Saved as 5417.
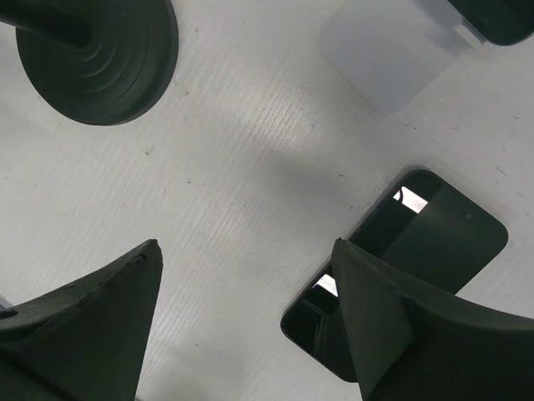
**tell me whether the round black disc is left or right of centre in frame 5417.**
Left.

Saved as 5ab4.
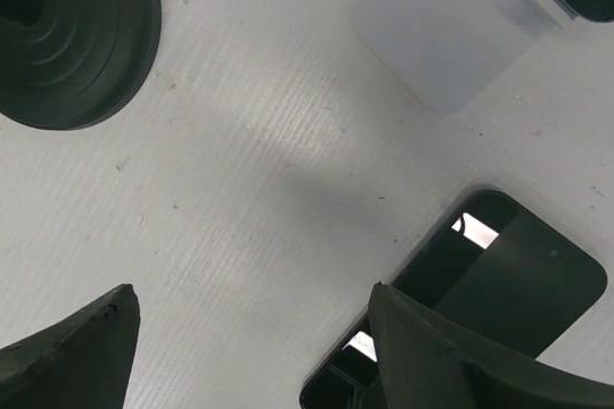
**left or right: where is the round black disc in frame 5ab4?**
Left.

